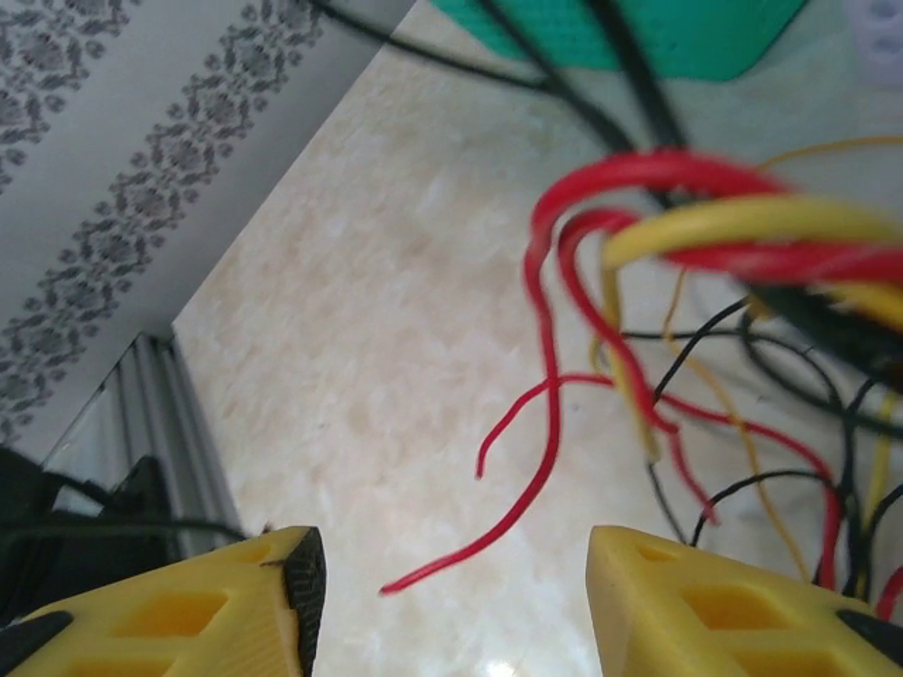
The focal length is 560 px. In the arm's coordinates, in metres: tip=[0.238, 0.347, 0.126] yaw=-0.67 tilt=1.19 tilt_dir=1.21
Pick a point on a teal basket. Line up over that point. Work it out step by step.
Teal basket: pixel (694, 38)
Spot straight below the gripper: (684, 636)
Error right in the picture ≈ 0.074 m
Error up in the picture ≈ 0.208 m
Picture right, in the arm's axes = (cos(yaw), sin(yaw)) = (cos(-0.67), sin(-0.67)) = (0.784, -0.621)
Picture up, in the arm's axes = (-sin(yaw), cos(yaw)) = (0.621, 0.784)
Move = error right × picture right + error up × picture up = 0.074 × (0.784, -0.621) + 0.208 × (0.621, 0.784) = (0.187, 0.117) m
Goal = tip + move = (0.238, 0.347) + (0.187, 0.117) = (0.425, 0.464) m
Distance to move = √(0.187² + 0.117²) = 0.221 m
Already lined up (within 0.02 m)? 0.221 ≥ 0.02, so no
